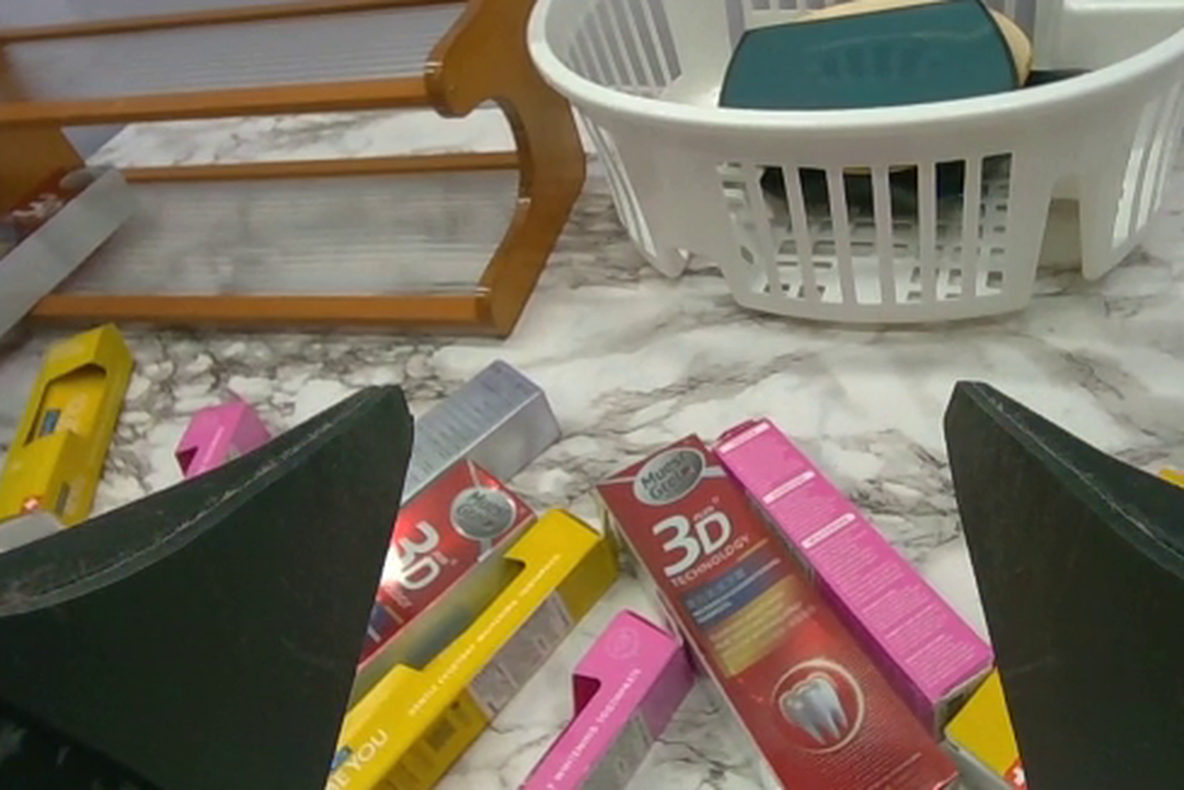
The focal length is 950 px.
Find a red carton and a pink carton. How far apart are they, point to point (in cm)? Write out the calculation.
Red carton: pixel (863, 779), depth ≈ 32.7 cm
Pink carton: pixel (933, 657), depth ≈ 36.3 cm
Offset across the image ≈ 4.3 cm
Depth offset = 36.3 − 32.7 = 3.6 cm
Straight-line distance = √(offset across the image² + depth offset²) = √(4.3² + 3.6²) = 5.6 cm
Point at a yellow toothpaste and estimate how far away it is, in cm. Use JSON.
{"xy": [417, 723], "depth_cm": 38.0}
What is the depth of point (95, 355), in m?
0.613
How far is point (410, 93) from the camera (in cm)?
53.5
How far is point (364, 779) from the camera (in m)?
0.367
